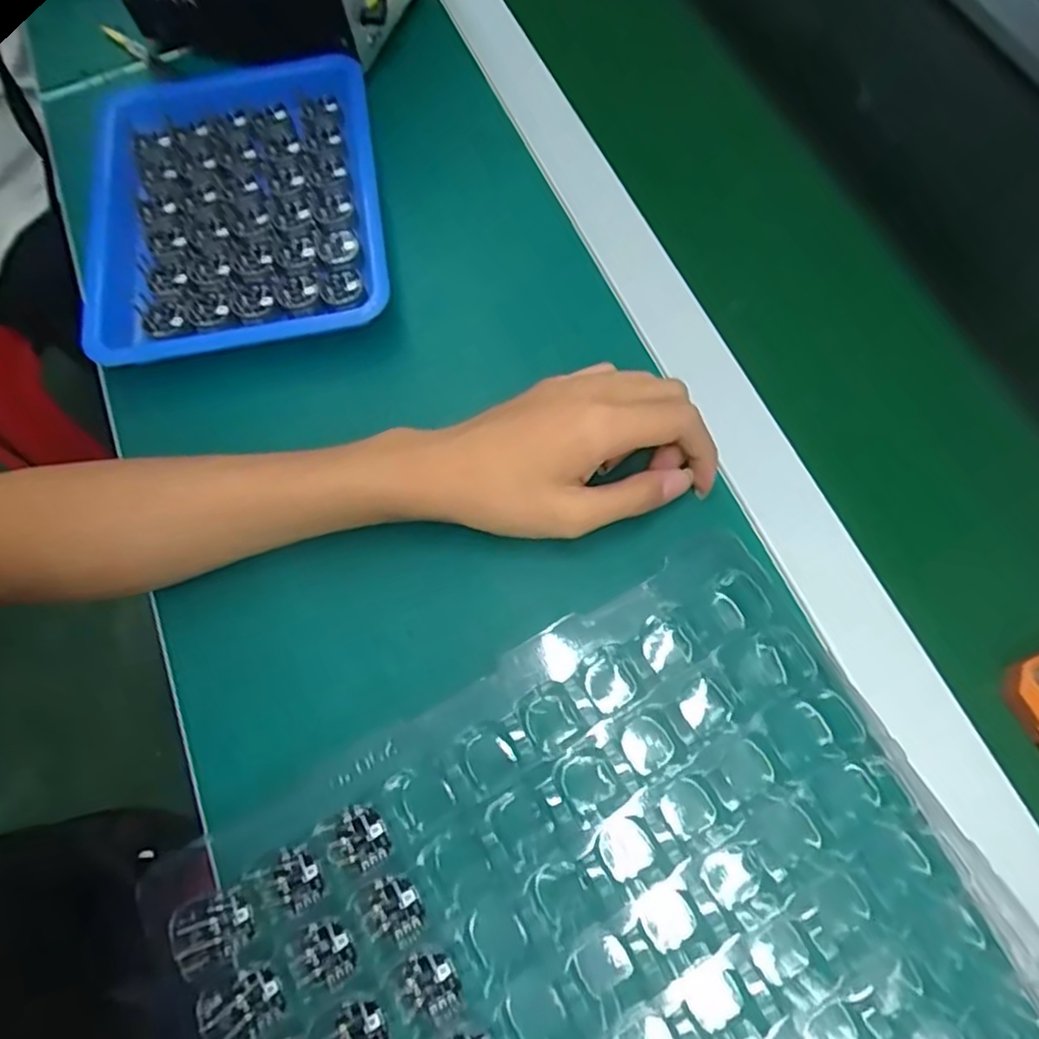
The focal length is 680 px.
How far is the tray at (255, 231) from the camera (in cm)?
42.5
